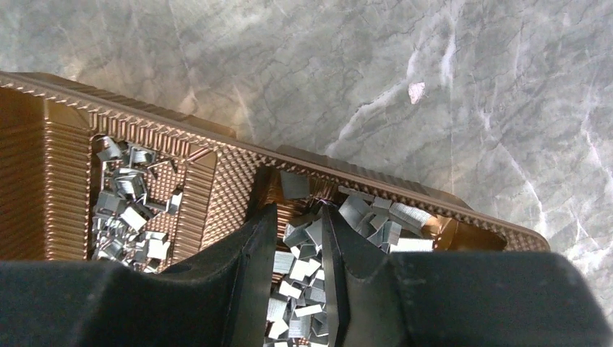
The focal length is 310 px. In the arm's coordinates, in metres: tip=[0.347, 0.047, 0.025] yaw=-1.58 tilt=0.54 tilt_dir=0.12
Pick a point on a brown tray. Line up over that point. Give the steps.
Brown tray: at (58, 112)
Where the gripper would land: (302, 203)
Error right in the image ≈ -0.112 m
Error up in the image ≈ 0.045 m
Image right, in the arm's axes = (cos(yaw), sin(yaw)) = (cos(-1.58), sin(-1.58)) = (-0.009, -1.000)
Image up, in the arm's axes = (-sin(yaw), cos(yaw)) = (1.000, -0.009)
Move = error right × image right + error up × image up = -0.112 × (-0.009, -1.000) + 0.045 × (1.000, -0.009) = (0.046, 0.112) m
Goal = tip + move = (0.347, 0.047) + (0.046, 0.112) = (0.393, 0.159) m
Distance to move = √(0.046² + 0.112²) = 0.121 m
Lined up before the move (within 0.02 m)? 0.121 ≥ 0.02, so no
